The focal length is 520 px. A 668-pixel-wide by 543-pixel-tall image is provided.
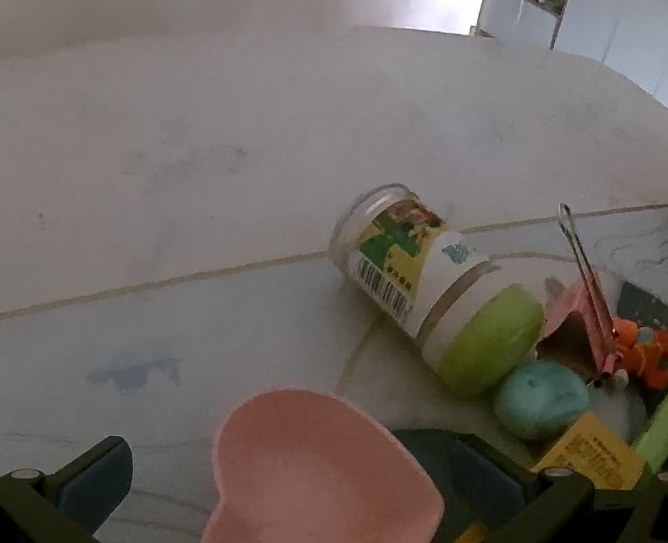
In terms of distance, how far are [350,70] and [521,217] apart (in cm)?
18.4

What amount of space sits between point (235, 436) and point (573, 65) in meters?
0.562

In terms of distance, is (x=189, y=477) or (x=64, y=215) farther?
(x=64, y=215)

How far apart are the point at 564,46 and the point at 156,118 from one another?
2.511 metres

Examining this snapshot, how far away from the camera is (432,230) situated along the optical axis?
184 millimetres

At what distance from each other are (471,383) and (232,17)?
103.1 cm

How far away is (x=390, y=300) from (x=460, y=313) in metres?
0.029

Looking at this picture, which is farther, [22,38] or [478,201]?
[22,38]

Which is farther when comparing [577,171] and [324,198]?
[577,171]

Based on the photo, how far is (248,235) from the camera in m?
0.232

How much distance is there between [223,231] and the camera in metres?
0.232

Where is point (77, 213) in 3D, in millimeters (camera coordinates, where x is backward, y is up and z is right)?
(-228, 30, -122)

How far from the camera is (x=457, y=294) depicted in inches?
6.66

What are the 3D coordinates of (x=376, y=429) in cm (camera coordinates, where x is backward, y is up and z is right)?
(-14.6, -4.5, 1.3)

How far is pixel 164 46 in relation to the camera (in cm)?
37.9

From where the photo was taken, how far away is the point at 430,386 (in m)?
0.189

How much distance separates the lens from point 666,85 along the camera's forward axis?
174.2 centimetres

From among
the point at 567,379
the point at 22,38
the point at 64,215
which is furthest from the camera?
the point at 22,38

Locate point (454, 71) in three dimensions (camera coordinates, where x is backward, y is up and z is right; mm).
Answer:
(-416, 172, 104)

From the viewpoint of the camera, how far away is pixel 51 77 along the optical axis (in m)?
0.329

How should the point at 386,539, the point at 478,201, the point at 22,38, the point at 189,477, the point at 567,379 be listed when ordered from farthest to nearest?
the point at 22,38 > the point at 478,201 > the point at 567,379 > the point at 189,477 > the point at 386,539

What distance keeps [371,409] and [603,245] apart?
7.24 inches

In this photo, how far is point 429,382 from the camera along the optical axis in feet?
0.623
